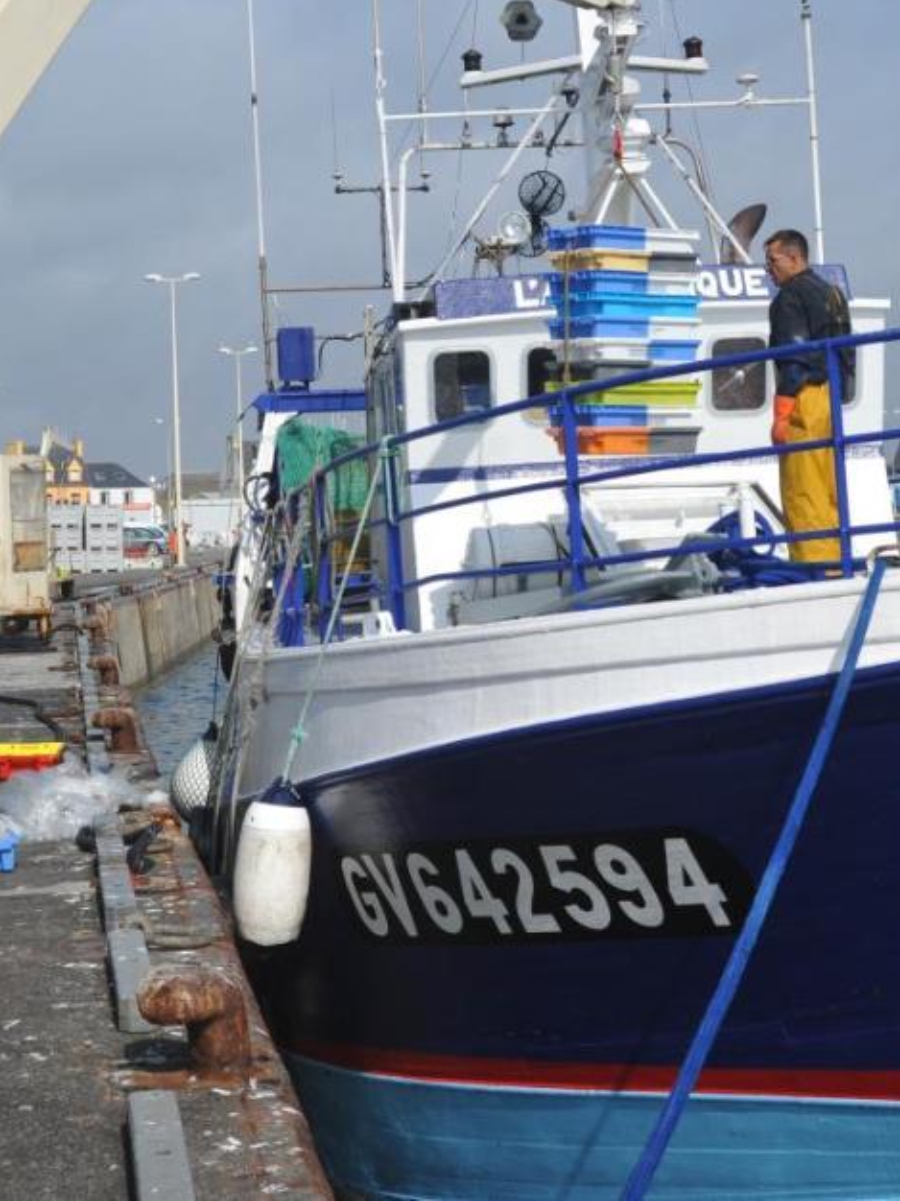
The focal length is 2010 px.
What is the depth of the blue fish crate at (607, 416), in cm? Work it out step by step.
Opposite edges: (575, 415), (648, 417)
Real size ≈ 31.3 cm
Size in the image = √((648 - 575)² + (417 - 415)²) = 73 px
Depth = focal length · real size / size in the image = 2010 · 31.3 / 73 = 861.8 cm
